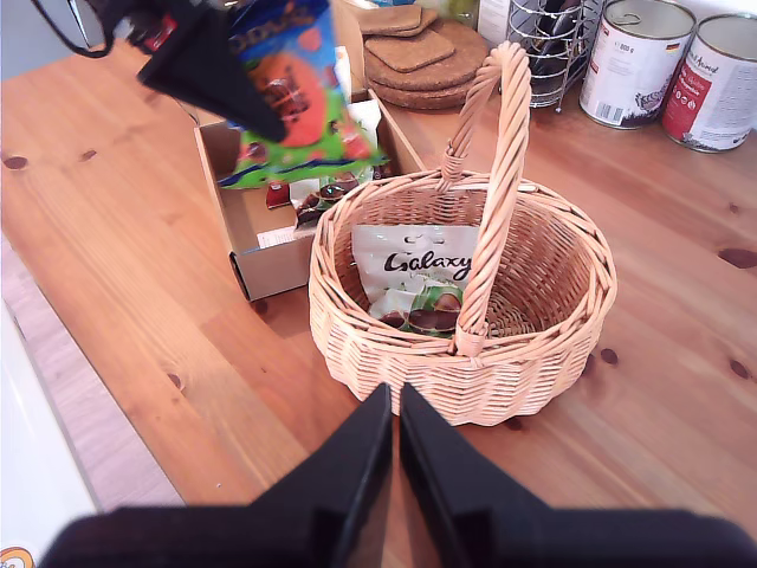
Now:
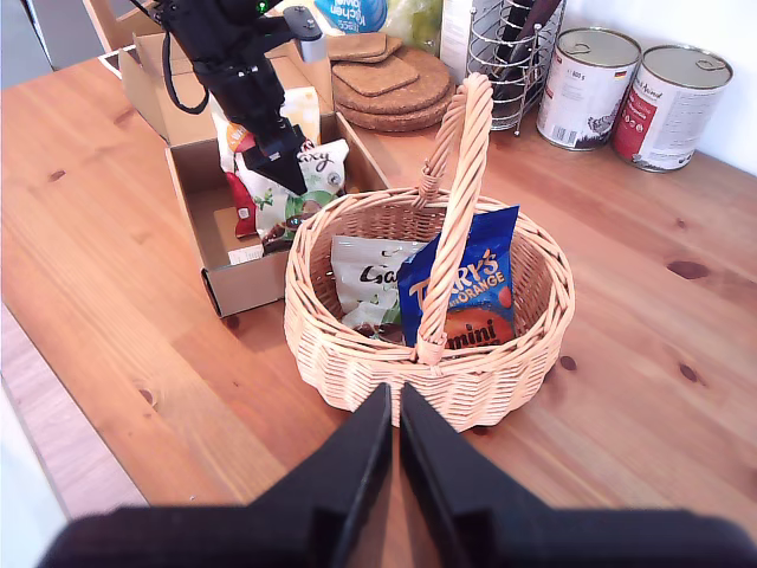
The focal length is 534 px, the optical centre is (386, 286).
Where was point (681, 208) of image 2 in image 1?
[735, 192]
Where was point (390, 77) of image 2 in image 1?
[425, 51]
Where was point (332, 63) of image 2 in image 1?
[365, 37]
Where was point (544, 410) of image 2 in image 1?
[583, 405]
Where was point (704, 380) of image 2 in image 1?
[755, 377]
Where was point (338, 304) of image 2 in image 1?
[364, 295]
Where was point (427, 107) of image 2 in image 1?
[463, 82]
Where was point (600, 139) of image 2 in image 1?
[648, 116]
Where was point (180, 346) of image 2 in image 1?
[208, 330]
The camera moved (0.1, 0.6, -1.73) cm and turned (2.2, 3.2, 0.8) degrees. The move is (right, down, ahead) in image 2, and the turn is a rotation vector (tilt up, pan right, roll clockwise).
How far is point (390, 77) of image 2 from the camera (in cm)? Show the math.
Same point in image 1: (425, 51)
Lens distortion: small
Corrected for the turn = (425, 51) rotated by (-2.2, -3.2, -0.8) degrees = (392, 75)
Disparity in x = 392 - 390 = 2 px, too small to triangulate
Estimated depth ≈ 74.5 cm
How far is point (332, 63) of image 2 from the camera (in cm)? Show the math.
Same point in image 1: (365, 37)
Lens distortion: small
Corrected for the turn = (365, 37) rotated by (-2.2, -3.2, -0.8) degrees = (332, 61)
Disparity in y = 61 - 63 = -2 px, too small to triangulate
Estimated depth ≈ 77.1 cm
